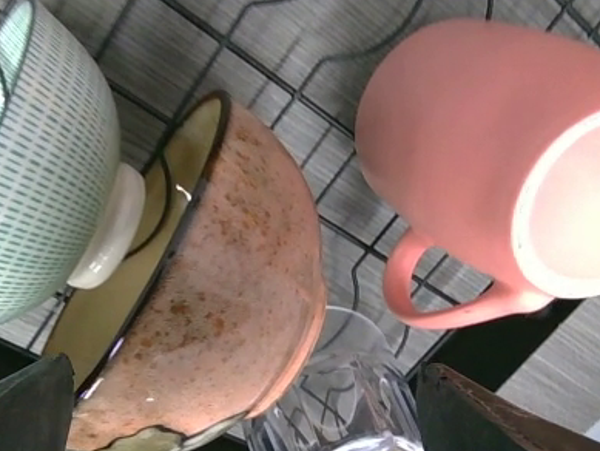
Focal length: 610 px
To bring the dish rack at (284, 19) to the pink mug, should the robot move it toward the left or the right side of the image? right
If the dish rack at (284, 19) were slid to the brown speckled dish at (225, 305), which way would it move in the image, down or up? down
On the image's horizontal axis, does the brown speckled dish at (225, 305) fall left or right of the pink mug? left
Is the brown speckled dish at (225, 305) supposed to come closer to the camera or go farther from the camera to get to the dish rack at (284, 19)? farther
For the dish rack at (284, 19) to reach the pink mug, which depth direction relative to the camera is needed: farther or closer? closer
Which direction on screen, down or up, brings the dish rack at (284, 19) to the pink mug? down
